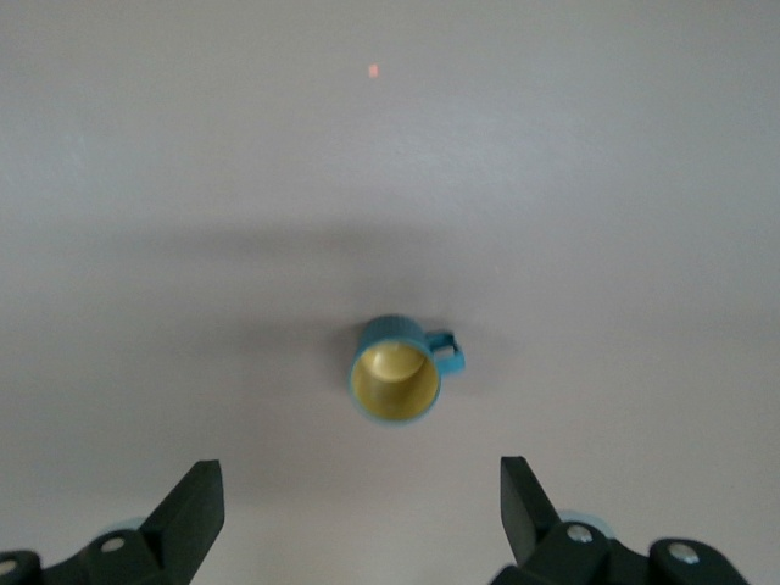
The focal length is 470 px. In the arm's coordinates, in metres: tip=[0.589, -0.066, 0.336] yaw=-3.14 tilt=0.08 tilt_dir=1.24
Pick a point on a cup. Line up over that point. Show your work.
Cup: at (402, 362)
Going straight down, the gripper lands at: (388, 289)
Error right in the picture ≈ 0.015 m
Error up in the picture ≈ -0.079 m
Picture right, in the arm's axes = (cos(yaw), sin(yaw)) = (cos(-3.14), sin(-3.14)) = (-1.000, -0.002)
Picture up, in the arm's axes = (-sin(yaw), cos(yaw)) = (0.002, -1.000)
Move = error right · picture right + error up · picture up = 0.015 · (-1.000, -0.002) + (-0.079) · (0.002, -1.000) = (-0.015, 0.079) m
Goal = tip + move = (0.589, -0.066) + (-0.015, 0.079) = (0.574, 0.013) m
Distance to move = √((-0.015)² + 0.079²) = 0.080 m
Lined up already (within 0.02 m)? 0.080 ≥ 0.02, so no
